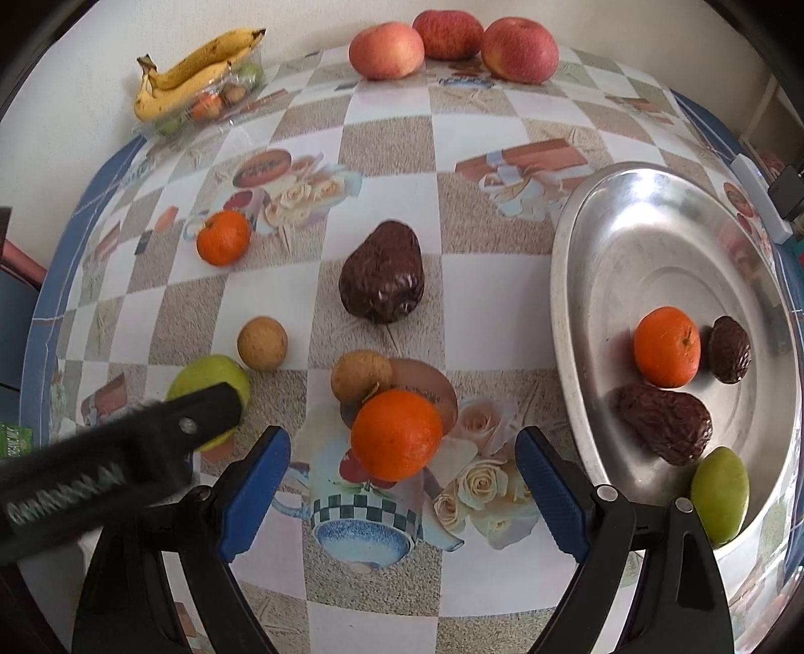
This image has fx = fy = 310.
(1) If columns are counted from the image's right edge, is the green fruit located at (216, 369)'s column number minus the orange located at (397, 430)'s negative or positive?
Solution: positive
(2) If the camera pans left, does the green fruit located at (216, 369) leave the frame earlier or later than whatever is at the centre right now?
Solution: later
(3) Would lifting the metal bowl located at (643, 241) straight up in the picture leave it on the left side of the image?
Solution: no
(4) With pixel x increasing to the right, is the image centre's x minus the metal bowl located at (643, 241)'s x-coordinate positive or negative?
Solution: negative
